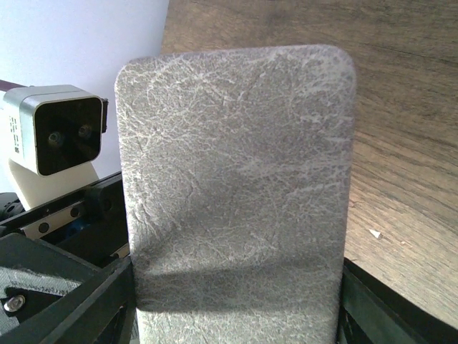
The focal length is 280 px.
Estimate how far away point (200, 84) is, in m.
0.067
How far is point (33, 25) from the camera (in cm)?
50.6
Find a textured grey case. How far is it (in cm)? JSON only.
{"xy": [236, 137], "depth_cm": 6.8}
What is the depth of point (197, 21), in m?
0.459
